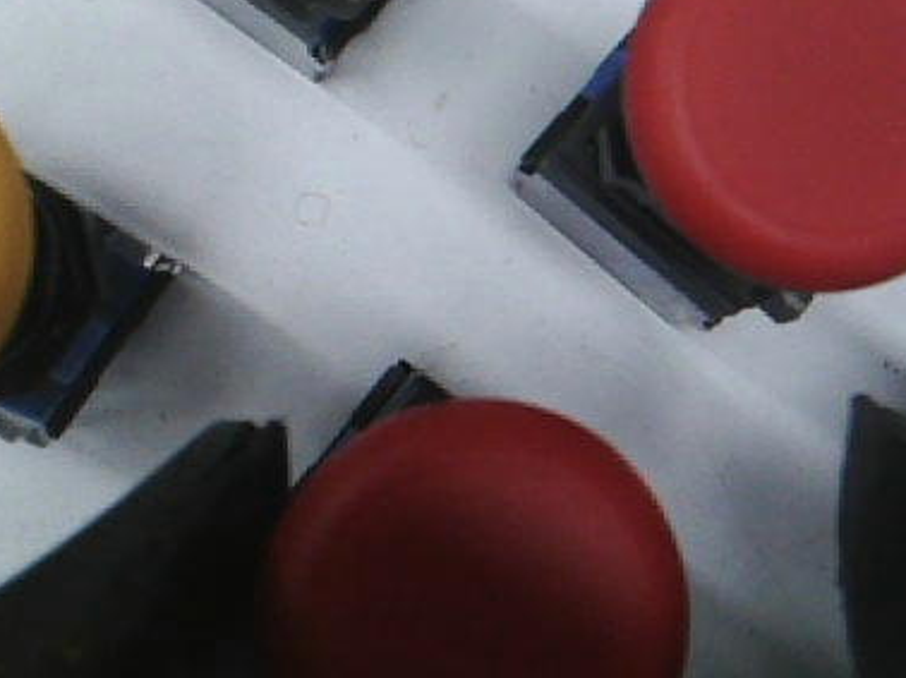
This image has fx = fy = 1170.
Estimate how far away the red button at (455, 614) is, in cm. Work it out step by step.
Real size ≈ 3.8 cm
Edge pixels: (260, 614), (689, 614)
Size in pixels = 689 − 260 = 429 px
Distance from the camera = focal length × real size ÷ size in pixels = 1170 × 3.8 ÷ 429 = 10.4 cm
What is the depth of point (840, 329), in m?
0.189
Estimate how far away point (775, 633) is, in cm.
18.1
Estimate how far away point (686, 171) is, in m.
0.110
